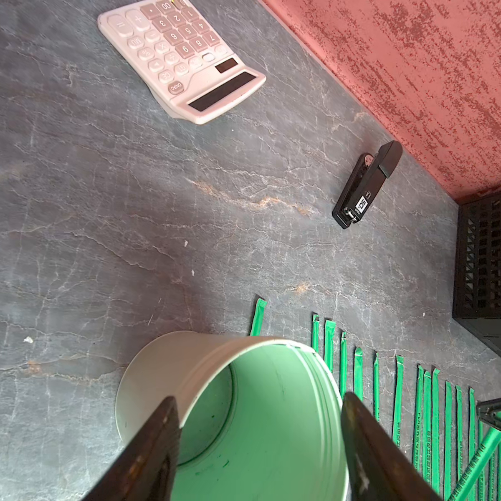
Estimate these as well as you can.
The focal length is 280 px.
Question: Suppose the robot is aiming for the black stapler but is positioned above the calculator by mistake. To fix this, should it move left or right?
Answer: right

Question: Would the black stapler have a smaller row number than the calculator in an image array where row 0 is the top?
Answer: no

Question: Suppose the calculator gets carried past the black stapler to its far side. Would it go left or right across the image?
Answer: right

